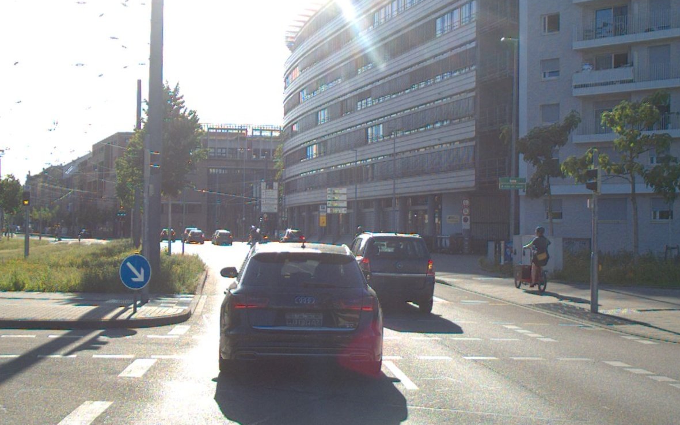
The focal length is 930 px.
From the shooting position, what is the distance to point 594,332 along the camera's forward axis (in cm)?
1796

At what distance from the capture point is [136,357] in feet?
39.1

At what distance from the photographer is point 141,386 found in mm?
9462

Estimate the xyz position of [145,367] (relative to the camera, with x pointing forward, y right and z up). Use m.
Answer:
(11.02, -2.29, -1.74)

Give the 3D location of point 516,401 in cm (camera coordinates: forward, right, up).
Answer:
(899, 171, -173)

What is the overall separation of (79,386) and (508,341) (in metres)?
8.21

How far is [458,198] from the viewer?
66.5 metres

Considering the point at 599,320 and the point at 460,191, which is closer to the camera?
the point at 599,320

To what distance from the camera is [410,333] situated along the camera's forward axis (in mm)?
16233

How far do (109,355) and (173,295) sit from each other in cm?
1126

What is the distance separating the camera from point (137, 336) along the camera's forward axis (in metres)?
14.9

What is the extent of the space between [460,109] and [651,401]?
191 ft

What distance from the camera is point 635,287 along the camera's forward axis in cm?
2844

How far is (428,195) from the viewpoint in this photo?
234 ft

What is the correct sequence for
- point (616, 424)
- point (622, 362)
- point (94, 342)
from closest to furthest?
point (616, 424)
point (622, 362)
point (94, 342)

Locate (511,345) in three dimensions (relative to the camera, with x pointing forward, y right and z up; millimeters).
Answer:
(14904, 2754, -2027)

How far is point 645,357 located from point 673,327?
524 cm

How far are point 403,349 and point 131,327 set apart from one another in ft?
16.6

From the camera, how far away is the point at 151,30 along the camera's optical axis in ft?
81.2

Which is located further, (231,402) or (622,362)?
(622,362)

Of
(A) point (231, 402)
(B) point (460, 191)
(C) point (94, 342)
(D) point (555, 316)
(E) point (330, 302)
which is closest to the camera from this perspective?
(A) point (231, 402)

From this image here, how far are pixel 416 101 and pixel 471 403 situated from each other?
216 ft

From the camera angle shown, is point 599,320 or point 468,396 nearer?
point 468,396
